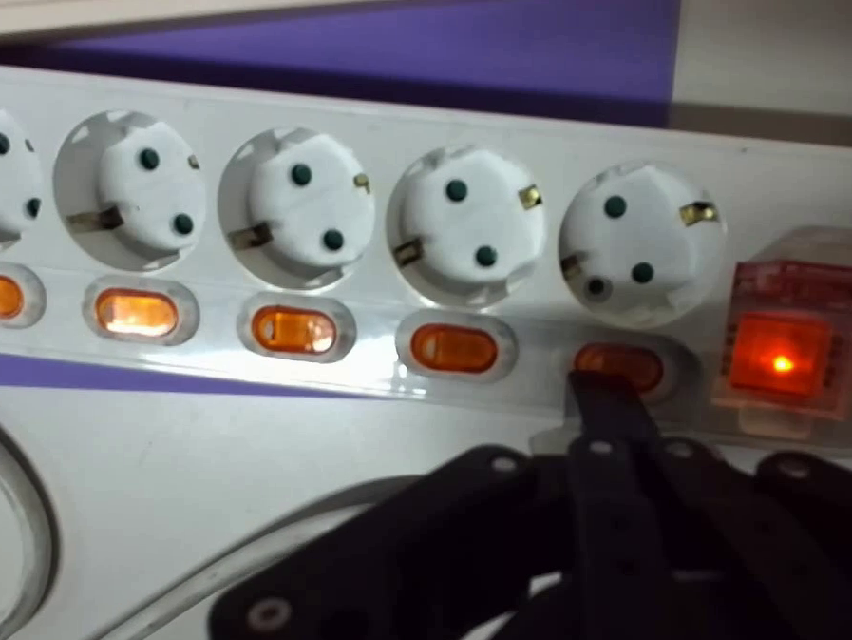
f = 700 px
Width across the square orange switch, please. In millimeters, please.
Around 23 mm.
